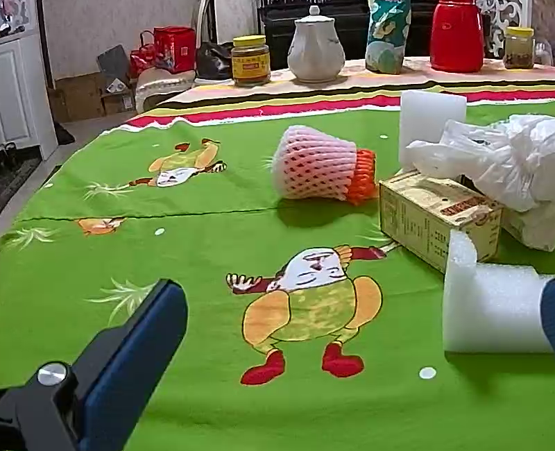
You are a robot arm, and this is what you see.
Which is nearer to the camera, would you say: the spot at pixel x=348, y=23 or the spot at pixel x=163, y=154?
The spot at pixel x=163, y=154
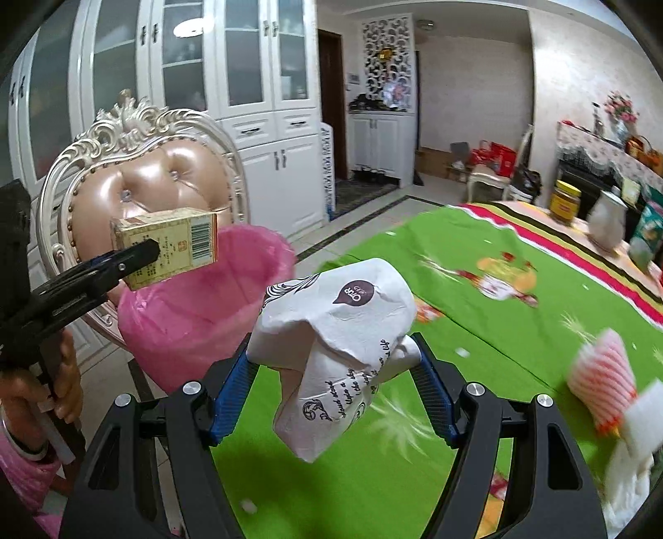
Which is nearer to the camera, would you say: the spot at pixel x=387, y=224 or the spot at pixel x=407, y=240?
The spot at pixel x=407, y=240
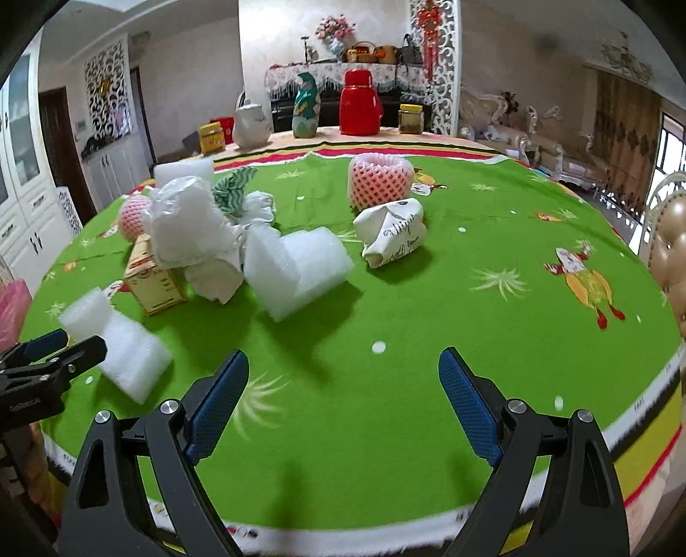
Which is nearer to the camera, would you say: the spot at pixel x=375, y=366 or the spot at pixel x=438, y=285?
The spot at pixel x=375, y=366
